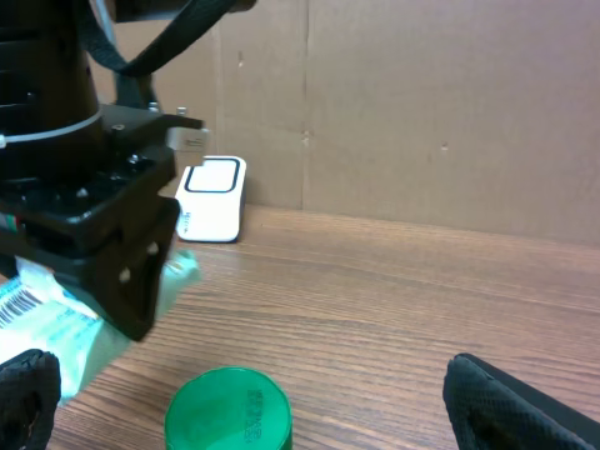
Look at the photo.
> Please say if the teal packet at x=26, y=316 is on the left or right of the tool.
left
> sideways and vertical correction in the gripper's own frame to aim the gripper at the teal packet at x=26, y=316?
10.4 centimeters to the left and 4.5 centimeters down
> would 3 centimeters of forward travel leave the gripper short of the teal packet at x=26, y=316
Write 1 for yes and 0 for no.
1
